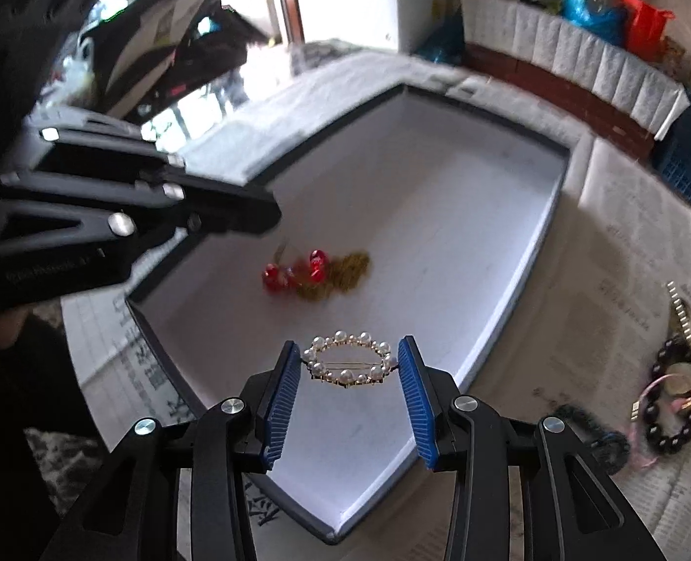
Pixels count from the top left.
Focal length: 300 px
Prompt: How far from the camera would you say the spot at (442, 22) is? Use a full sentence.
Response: Along the camera's viewing axis, the spot at (442, 22) is 1272 mm out.

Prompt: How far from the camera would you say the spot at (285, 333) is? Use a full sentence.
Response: Along the camera's viewing axis, the spot at (285, 333) is 168 mm out.

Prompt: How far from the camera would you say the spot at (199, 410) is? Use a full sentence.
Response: Along the camera's viewing axis, the spot at (199, 410) is 120 mm out.

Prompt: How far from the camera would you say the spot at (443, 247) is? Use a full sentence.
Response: Along the camera's viewing axis, the spot at (443, 247) is 186 mm out.

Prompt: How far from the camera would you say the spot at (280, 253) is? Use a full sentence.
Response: Along the camera's viewing axis, the spot at (280, 253) is 196 mm out.

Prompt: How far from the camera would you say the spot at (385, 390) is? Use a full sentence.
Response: Along the camera's viewing axis, the spot at (385, 390) is 146 mm out.

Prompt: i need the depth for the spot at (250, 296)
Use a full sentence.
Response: The spot at (250, 296) has a depth from the camera of 182 mm.

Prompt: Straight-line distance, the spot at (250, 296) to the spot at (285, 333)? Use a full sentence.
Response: The estimated distance from the spot at (285, 333) to the spot at (250, 296) is 35 mm.

